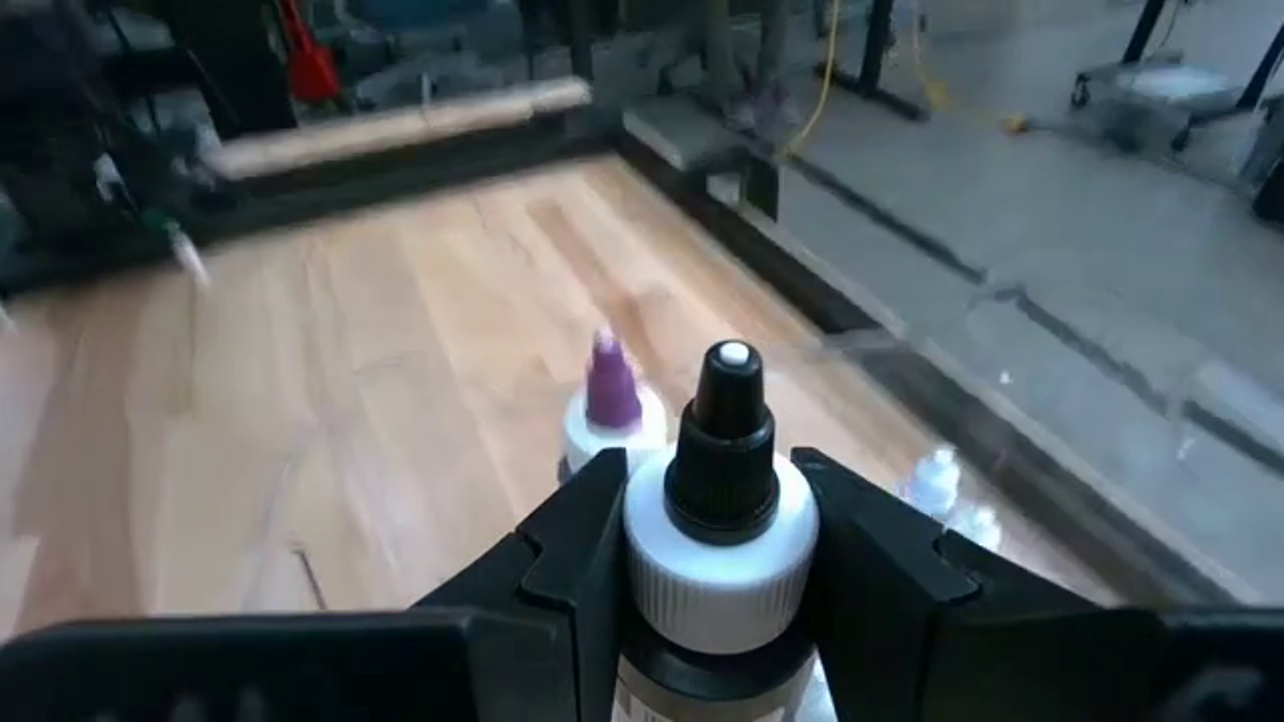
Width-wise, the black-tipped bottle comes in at 12 mm.
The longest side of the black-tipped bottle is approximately 26 mm.
